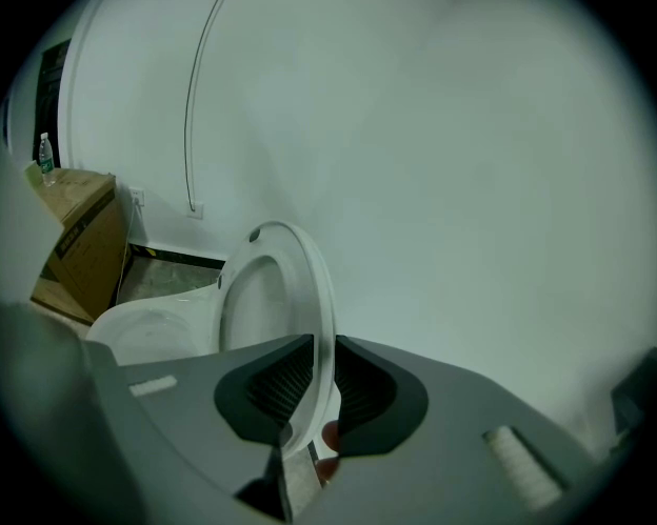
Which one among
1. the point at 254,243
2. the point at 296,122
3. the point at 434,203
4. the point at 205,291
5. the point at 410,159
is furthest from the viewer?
the point at 296,122

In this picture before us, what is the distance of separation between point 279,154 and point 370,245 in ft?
1.756

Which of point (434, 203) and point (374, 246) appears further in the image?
point (374, 246)

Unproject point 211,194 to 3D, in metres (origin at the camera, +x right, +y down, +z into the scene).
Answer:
(-0.538, -0.315, 0.598)

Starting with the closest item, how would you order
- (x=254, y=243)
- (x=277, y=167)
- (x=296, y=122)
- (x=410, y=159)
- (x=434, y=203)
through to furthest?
1. (x=254, y=243)
2. (x=434, y=203)
3. (x=410, y=159)
4. (x=296, y=122)
5. (x=277, y=167)

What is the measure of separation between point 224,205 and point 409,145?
784mm

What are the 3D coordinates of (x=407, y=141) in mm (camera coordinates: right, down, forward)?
(218, -332, 347)

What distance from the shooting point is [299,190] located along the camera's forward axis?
2.373ft

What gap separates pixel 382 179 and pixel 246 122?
546 millimetres

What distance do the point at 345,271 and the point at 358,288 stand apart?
0.079m

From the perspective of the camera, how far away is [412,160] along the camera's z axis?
1.103 feet

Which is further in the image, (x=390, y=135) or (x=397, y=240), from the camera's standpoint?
(x=390, y=135)

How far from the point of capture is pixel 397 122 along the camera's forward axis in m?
0.379

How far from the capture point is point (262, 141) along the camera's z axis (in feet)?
1.690

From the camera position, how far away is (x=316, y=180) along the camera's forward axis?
70.4 centimetres

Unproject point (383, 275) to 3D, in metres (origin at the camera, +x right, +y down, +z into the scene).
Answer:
(0.137, 0.031, 0.381)

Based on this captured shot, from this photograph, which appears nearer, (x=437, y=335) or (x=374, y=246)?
(x=437, y=335)

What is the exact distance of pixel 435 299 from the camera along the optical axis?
26.5cm

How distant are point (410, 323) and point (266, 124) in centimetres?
79.0

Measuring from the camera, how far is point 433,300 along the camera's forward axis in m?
0.268

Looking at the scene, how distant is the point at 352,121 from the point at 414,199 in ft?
1.633

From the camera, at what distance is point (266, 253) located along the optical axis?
18.6cm

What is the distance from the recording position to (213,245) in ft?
2.620
